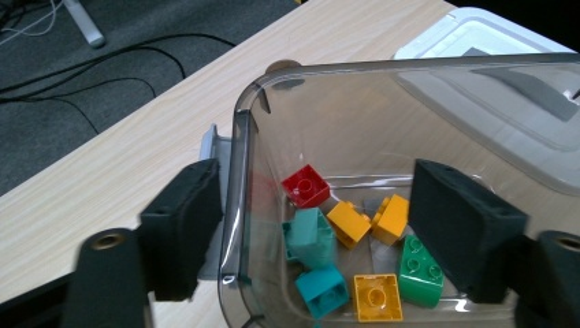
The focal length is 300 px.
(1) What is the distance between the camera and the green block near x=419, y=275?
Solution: 223 mm
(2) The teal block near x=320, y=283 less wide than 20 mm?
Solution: no
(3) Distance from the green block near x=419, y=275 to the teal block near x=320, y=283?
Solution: 76 mm
